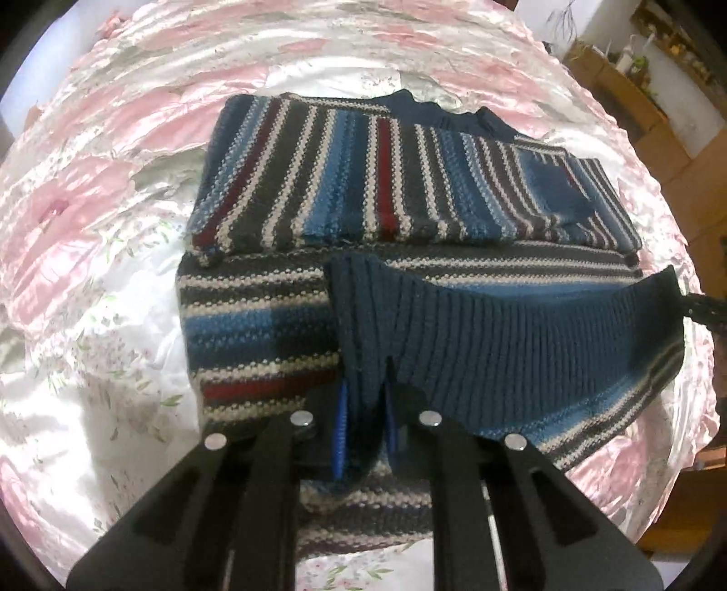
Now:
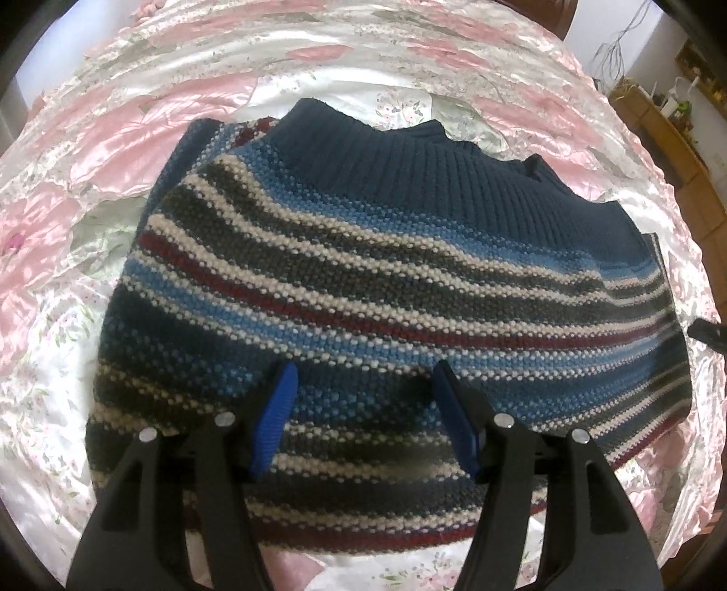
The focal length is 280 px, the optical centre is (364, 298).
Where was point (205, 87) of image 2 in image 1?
[224, 76]
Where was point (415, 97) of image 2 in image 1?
[387, 74]
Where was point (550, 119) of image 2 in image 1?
[499, 81]
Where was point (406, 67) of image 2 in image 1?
[376, 52]
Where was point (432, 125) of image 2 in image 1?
[402, 92]
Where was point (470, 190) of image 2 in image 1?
[436, 130]
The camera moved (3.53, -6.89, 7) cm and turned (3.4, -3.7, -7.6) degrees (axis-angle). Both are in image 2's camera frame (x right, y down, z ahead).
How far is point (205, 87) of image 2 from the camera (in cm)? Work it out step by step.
Same point in image 1: (224, 76)
Lens distortion: too large to triangulate
Depth by eye ≈ 17.7 cm
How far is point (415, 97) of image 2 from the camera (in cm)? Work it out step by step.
Same point in image 1: (387, 74)
Lens distortion: too large to triangulate
Depth by eye ≈ 21.7 cm
